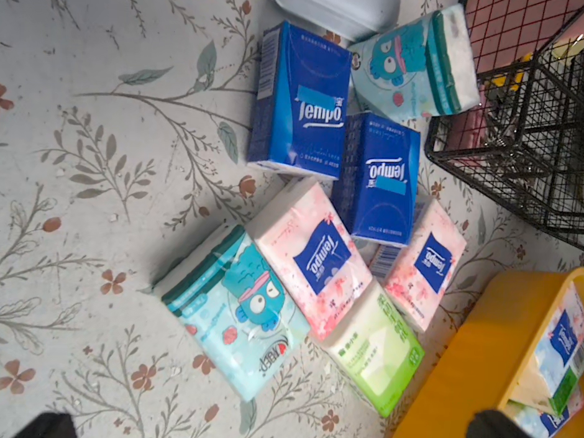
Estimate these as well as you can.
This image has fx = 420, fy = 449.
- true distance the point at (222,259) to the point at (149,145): 7 centimetres
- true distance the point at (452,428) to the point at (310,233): 16 centimetres
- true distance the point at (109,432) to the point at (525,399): 31 centimetres
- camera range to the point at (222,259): 21 centimetres
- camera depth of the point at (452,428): 29 centimetres
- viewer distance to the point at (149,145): 21 centimetres
